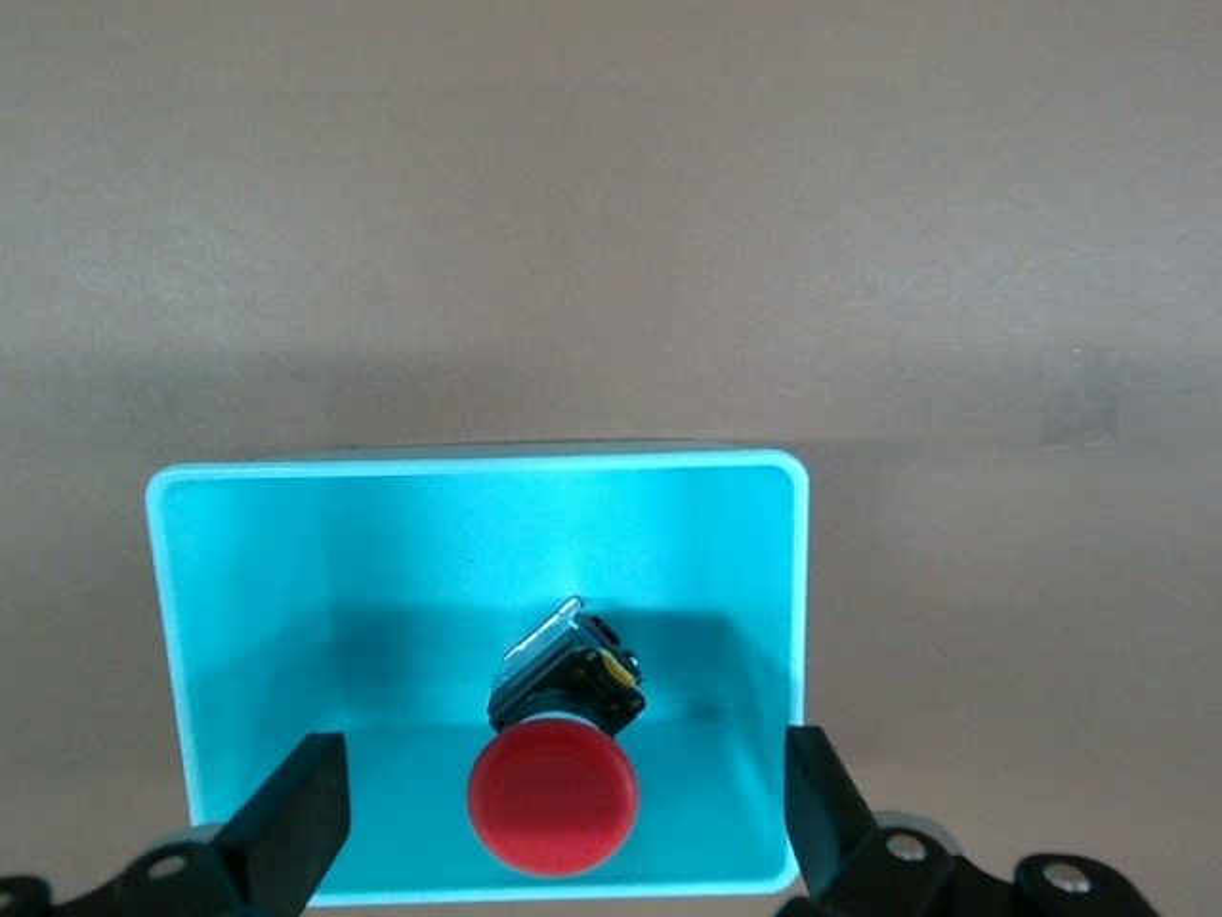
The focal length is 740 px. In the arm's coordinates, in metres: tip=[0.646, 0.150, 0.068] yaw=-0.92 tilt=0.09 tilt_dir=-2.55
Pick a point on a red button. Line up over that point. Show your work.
Red button: at (550, 805)
Where the gripper would land: (570, 746)
Offset right in the picture ≈ -0.004 m
Offset up in the picture ≈ -0.012 m
Picture right, in the arm's axes = (cos(yaw), sin(yaw)) = (cos(-0.92), sin(-0.92)) = (0.606, -0.796)
Picture up, in the arm's axes = (-sin(yaw), cos(yaw)) = (0.796, 0.606)
Move = offset right × picture right + offset up × picture up = -0.004 × (0.606, -0.796) + (-0.012) × (0.796, 0.606) = (-0.012, -0.004) m
New position = tip + move = (0.646, 0.150) + (-0.012, -0.004) = (0.634, 0.146) m
Length of the move = √((-0.012)² + (-0.004)²) = 0.013 m
Already lined up (within 0.02 m)? 0.013 < 0.02, so yes
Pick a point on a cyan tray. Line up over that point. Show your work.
Cyan tray: at (251, 575)
Where the gripper would land: (570, 746)
Offset right in the picture ≈ -0.083 m
Offset up in the picture ≈ 0.031 m
Picture right, in the arm's axes = (cos(yaw), sin(yaw)) = (cos(-0.92), sin(-0.92)) = (0.606, -0.796)
Picture up, in the arm's axes = (-sin(yaw), cos(yaw)) = (0.796, 0.606)
Move = offset right × picture right + offset up × picture up = -0.083 × (0.606, -0.796) + 0.031 × (0.796, 0.606) = (-0.026, 0.085) m
New position = tip + move = (0.646, 0.150) + (-0.026, 0.085) = (0.620, 0.235) m
Length of the move = √((-0.026)² + 0.085²) = 0.089 m
Already lined up (within 0.02 m)? 0.089 ≥ 0.02, so no
